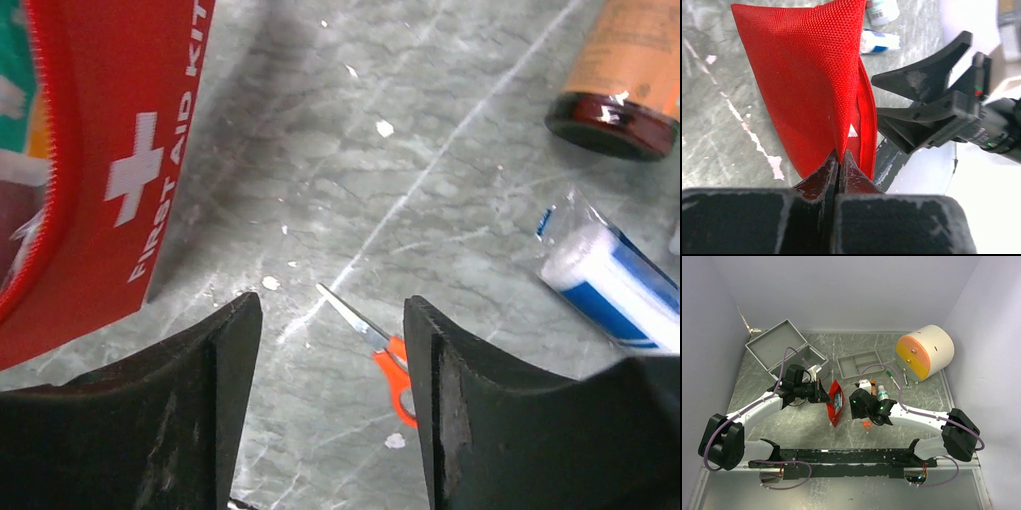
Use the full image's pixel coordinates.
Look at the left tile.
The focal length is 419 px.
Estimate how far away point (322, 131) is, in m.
0.20
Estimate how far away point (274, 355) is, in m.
0.22
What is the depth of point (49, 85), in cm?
8.4
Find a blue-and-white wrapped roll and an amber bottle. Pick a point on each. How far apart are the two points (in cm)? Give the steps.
Blue-and-white wrapped roll: at (606, 276), depth: about 16.2 cm
Amber bottle: at (621, 85), depth: about 13.9 cm
Gap in the image plane: about 6.6 cm
Depth gap = 16.2 - 13.9 = 2.3 cm
Distance = sqrt(gap in the image plane^2 + depth gap^2) = sqrt(6.6^2 + 2.3^2) = 7.0 cm
